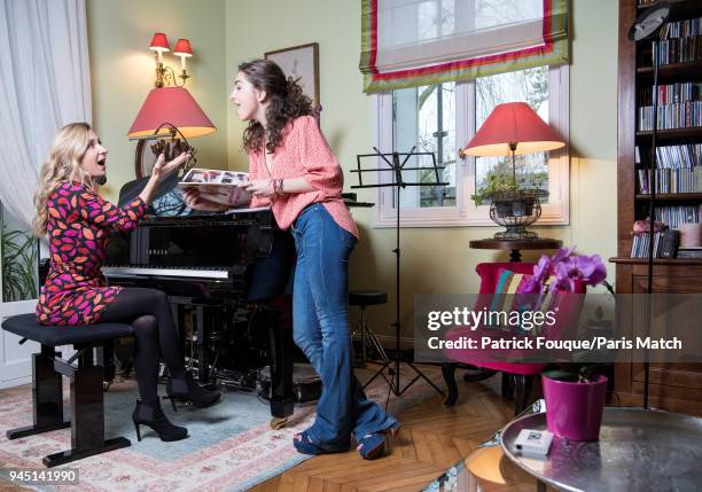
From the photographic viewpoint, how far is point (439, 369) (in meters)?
3.63

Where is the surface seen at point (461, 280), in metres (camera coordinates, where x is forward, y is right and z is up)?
(3.79, 0.71, -0.22)

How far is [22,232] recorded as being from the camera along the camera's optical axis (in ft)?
11.2

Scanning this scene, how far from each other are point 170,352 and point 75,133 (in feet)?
3.08

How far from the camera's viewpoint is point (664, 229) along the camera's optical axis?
9.25 feet

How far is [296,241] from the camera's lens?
2227 millimetres

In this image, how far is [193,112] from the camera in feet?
11.8

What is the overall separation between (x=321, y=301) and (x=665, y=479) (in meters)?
1.26

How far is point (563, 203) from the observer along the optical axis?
11.2 ft

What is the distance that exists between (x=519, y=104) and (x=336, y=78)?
60.3 inches

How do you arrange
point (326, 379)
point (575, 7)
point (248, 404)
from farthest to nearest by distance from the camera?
point (575, 7), point (248, 404), point (326, 379)

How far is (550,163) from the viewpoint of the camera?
3.44 m

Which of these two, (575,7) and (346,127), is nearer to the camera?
(575,7)

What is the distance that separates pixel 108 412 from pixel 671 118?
302 cm

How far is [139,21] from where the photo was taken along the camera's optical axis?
3.98 meters

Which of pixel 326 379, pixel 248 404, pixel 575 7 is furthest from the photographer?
pixel 575 7

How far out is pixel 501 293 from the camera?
2.91m

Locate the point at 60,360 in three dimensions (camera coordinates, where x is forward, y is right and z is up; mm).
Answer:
(2334, -1147, -452)

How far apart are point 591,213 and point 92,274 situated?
2608 millimetres

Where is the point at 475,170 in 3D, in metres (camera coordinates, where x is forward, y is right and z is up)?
(3.74, 0.79, 0.48)

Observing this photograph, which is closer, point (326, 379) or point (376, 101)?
point (326, 379)

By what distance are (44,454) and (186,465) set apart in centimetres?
57
